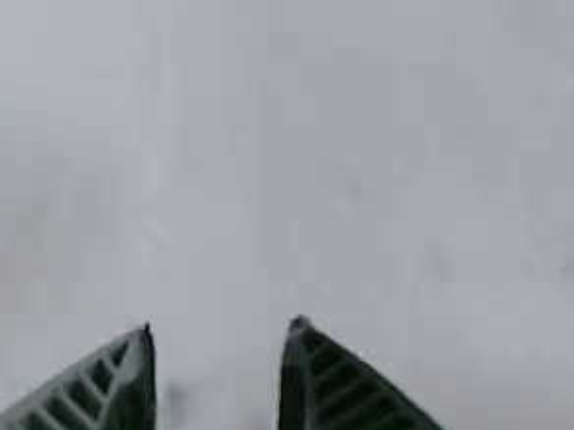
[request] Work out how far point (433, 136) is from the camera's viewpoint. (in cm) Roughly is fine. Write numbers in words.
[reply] Twenty-three centimetres.
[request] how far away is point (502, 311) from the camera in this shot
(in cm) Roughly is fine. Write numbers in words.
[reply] Twenty-two centimetres.
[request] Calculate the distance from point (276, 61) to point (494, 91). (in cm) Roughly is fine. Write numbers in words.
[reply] Six centimetres.
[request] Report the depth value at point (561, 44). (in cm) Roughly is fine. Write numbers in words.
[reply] Twenty-four centimetres.
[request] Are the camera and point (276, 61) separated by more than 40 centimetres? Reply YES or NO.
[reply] NO.
